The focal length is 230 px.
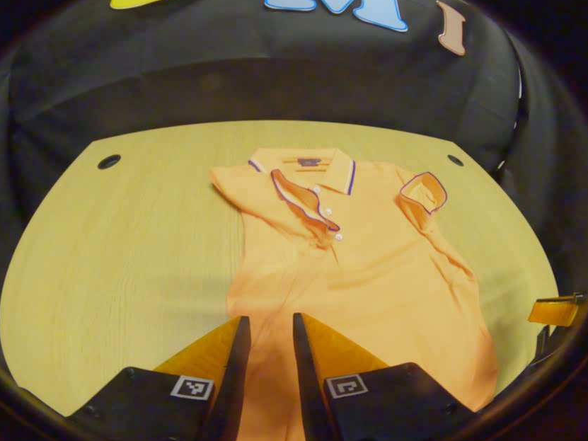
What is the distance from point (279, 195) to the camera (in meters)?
0.305

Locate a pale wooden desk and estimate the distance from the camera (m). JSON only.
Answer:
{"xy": [121, 258], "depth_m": 0.207}

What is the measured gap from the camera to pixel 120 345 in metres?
0.134

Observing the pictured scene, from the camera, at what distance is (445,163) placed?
0.500m

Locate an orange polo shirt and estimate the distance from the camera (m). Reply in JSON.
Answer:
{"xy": [355, 273], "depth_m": 0.231}

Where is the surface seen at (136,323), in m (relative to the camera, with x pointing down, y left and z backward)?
(0.114, 0.146, -0.156)

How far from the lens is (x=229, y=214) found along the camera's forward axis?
0.929 feet

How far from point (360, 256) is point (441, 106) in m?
0.704

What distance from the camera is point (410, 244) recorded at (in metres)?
0.273

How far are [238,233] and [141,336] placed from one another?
0.171 metres

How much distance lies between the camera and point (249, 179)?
0.338m

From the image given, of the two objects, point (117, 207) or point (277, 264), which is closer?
point (277, 264)

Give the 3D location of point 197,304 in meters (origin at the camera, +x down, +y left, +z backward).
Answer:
(0.090, 0.089, -0.186)

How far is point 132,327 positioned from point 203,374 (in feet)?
0.481

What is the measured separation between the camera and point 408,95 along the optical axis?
0.518 m

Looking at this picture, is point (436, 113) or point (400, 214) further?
point (436, 113)

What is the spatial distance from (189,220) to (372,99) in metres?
0.593

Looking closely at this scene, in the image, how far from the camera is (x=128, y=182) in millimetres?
318

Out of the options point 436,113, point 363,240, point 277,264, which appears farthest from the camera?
point 436,113
